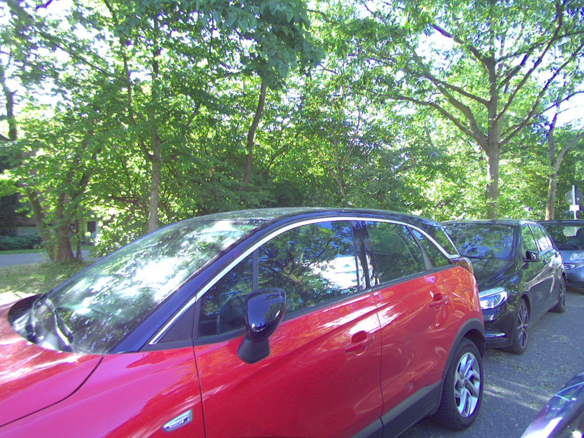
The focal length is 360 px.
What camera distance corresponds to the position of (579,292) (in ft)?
25.2

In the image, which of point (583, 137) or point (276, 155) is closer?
point (276, 155)

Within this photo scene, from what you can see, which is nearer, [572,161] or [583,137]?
[583,137]

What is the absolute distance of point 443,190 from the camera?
1266cm

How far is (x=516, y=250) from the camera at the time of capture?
15.8ft

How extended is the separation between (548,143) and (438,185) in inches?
733

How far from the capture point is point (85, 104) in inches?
152

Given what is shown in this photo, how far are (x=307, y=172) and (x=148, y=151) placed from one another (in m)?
7.08

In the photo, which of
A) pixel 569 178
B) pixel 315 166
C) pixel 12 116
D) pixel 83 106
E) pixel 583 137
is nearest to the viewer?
pixel 83 106

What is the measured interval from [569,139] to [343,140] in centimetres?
2277

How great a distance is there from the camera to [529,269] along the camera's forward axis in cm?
458

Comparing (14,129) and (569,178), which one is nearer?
(14,129)

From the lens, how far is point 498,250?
191 inches

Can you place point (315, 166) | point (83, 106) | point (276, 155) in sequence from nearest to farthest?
point (83, 106) → point (276, 155) → point (315, 166)

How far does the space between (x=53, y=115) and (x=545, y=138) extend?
2857 cm

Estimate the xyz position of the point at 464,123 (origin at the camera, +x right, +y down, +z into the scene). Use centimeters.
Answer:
(631, -336, 1355)

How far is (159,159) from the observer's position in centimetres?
563

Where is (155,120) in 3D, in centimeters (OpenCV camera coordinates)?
(-191, -133, 496)

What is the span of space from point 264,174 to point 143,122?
20.7 feet

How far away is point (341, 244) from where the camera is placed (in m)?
3.71

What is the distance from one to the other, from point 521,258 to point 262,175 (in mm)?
6801

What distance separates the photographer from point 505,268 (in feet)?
14.2

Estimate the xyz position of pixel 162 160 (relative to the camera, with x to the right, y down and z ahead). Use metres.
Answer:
(-2.21, -0.97, 6.10)
